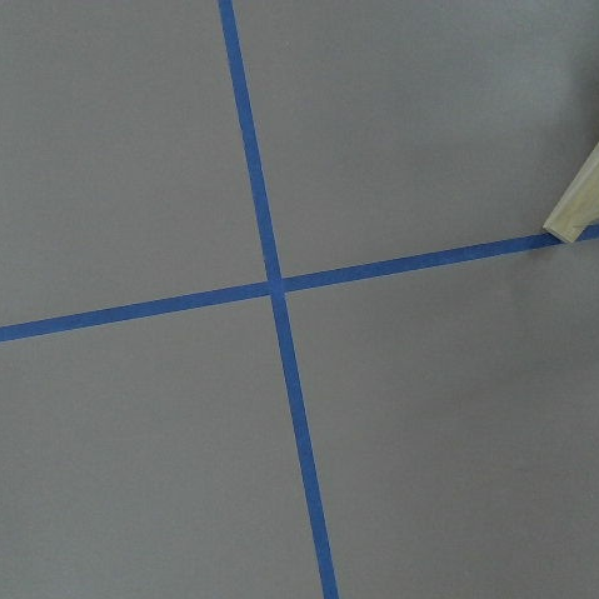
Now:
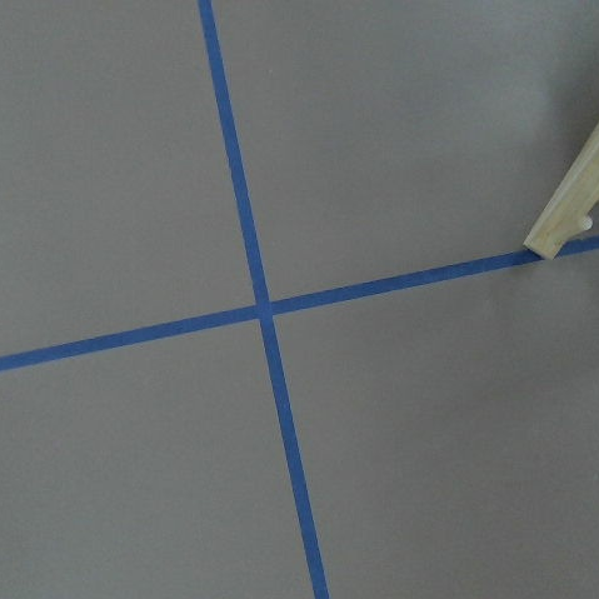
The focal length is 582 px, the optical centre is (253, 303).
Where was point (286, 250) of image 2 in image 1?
[300, 226]
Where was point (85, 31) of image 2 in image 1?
out of view
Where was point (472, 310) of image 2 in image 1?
[488, 293]
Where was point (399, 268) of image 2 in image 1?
[415, 247]
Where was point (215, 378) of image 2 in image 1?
[224, 355]
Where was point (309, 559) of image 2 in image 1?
[315, 542]
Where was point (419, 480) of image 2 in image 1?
[429, 465]
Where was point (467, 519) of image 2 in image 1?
[477, 505]
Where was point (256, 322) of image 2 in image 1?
[268, 298]
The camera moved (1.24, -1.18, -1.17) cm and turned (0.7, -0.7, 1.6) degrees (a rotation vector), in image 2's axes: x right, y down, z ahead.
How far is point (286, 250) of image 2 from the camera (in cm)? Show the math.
In image 1: (300, 226)
Lens distortion: small
Corrected for the turn = (300, 226) rotated by (-0.7, 0.7, -1.6) degrees = (305, 232)
Disparity in x = 305 - 286 = 19 px
Pixels from centre = 305 - 253 = 52 px
Depth = (focal length × move right - pixels from centre × move ahead) / disparity = (582 × 1.24 - 52 × (-1.17)) / 19 = (721.68 - (-60.84)) / 19 = 782.52 / 19 = 41.2 cm
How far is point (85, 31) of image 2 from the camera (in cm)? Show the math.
In image 1: out of view, so can't triangulate
Depth by eye ≈ 43.4 cm
